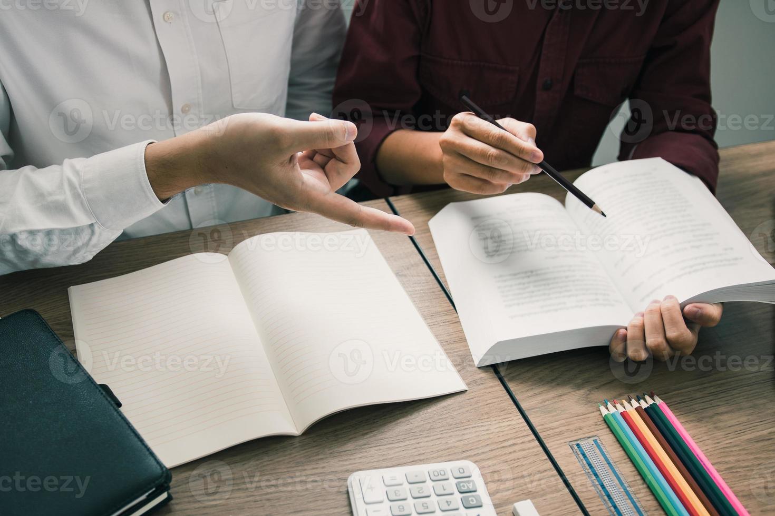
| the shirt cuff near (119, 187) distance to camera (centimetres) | 61.2 |
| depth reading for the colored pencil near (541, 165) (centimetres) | 70.1 |
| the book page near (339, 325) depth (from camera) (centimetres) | 60.6 |
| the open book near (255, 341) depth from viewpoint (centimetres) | 59.7 |
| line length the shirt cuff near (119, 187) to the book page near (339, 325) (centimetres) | 20.2 |
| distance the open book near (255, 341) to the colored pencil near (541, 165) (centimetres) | 29.7 |
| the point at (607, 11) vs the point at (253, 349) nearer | point at (253, 349) |
